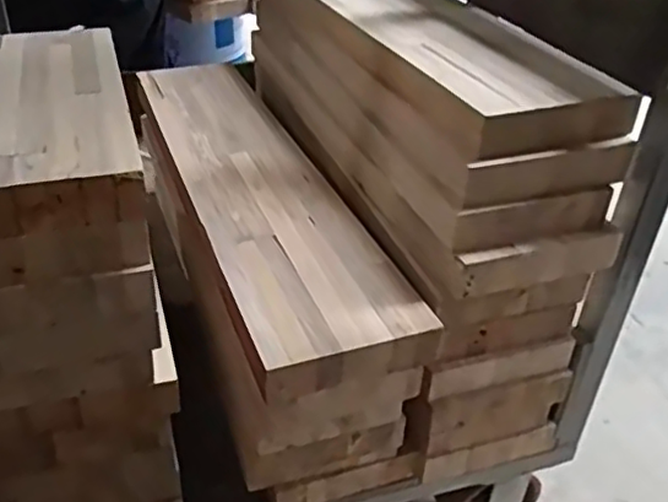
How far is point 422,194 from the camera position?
0.617m

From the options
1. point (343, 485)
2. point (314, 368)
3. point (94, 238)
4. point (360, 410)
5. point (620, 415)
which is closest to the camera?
point (94, 238)

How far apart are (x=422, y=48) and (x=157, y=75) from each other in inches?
18.02

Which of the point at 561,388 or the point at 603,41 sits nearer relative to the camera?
the point at 603,41

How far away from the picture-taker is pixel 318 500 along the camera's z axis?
66.9 cm

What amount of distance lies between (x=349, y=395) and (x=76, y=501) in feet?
0.835

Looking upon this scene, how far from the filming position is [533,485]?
34.30 inches

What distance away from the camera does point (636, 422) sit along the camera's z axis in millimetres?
1078

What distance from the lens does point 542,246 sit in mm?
594

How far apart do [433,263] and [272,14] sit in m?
0.570

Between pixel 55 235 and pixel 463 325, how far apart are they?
0.353 metres

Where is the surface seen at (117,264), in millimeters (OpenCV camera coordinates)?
(-152, 9, 472)

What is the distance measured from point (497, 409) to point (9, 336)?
0.439 meters

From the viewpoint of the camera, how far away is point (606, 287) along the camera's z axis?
0.662 metres

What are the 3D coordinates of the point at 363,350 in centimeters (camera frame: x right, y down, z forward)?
(2.2, 7.7, 54.0)

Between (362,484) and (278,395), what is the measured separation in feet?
0.677

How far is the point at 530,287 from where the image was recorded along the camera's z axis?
2.017ft

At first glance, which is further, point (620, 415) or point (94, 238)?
point (620, 415)

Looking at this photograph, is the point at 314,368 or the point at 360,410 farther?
the point at 360,410

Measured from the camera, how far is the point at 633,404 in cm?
110.4

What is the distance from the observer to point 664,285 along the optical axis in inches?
54.23

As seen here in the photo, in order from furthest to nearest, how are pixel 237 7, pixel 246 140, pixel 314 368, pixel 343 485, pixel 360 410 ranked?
1. pixel 237 7
2. pixel 246 140
3. pixel 343 485
4. pixel 360 410
5. pixel 314 368

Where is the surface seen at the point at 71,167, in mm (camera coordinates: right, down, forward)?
(-171, -54, 437)
